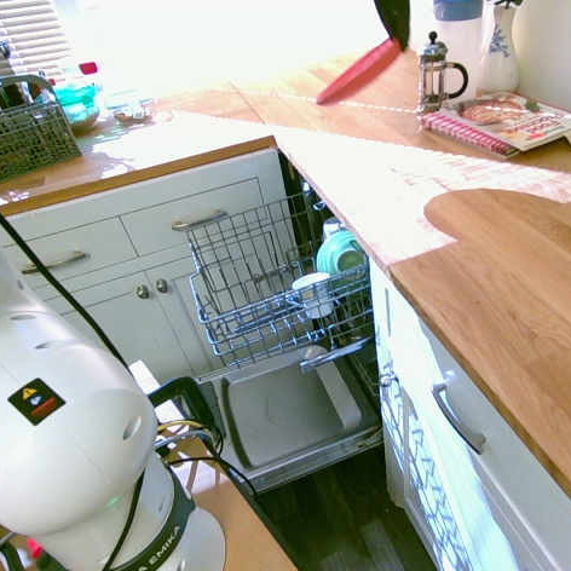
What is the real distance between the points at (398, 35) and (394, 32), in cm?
0.7
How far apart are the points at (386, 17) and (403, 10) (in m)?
0.03
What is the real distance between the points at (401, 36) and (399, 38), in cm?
0.3
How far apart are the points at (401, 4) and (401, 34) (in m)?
0.04
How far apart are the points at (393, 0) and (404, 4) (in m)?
0.02
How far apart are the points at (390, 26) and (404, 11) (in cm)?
2.7
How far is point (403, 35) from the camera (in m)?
0.69
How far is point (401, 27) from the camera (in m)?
0.68
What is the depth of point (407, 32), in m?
0.70
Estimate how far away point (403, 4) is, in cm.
66.0
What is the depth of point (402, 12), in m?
0.67
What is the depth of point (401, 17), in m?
0.67
